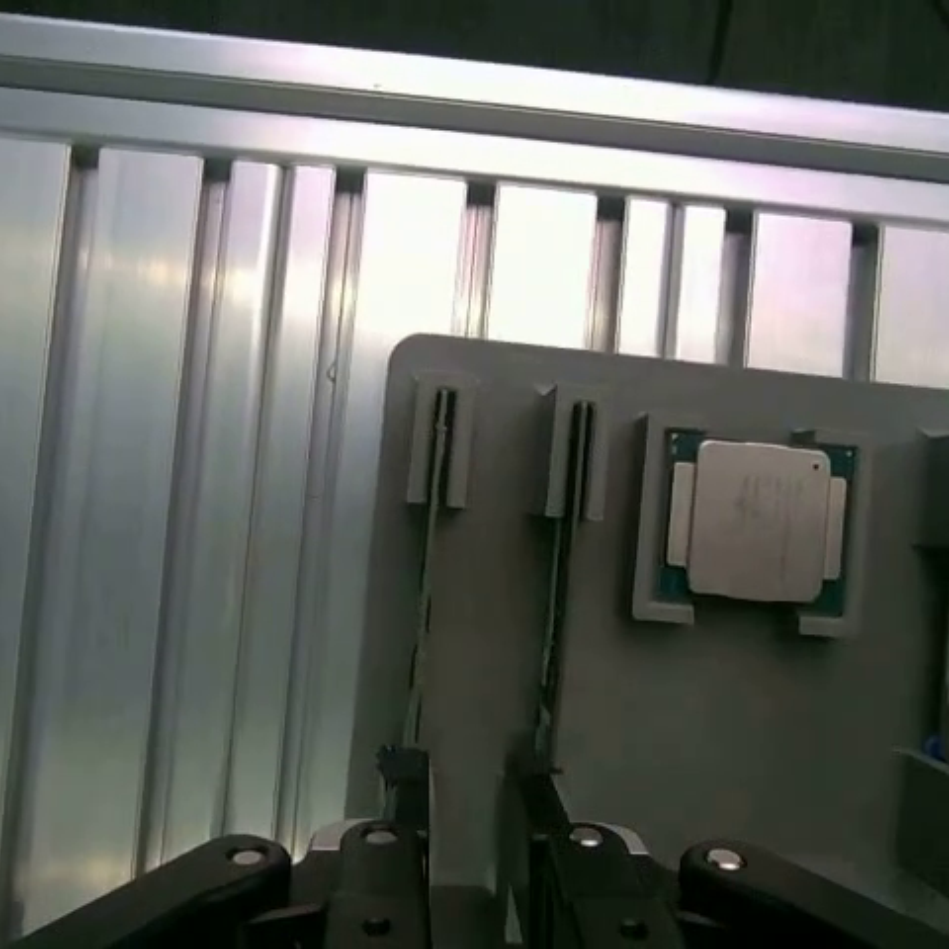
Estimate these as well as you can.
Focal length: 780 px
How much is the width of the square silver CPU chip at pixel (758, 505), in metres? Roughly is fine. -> 0.04 metres
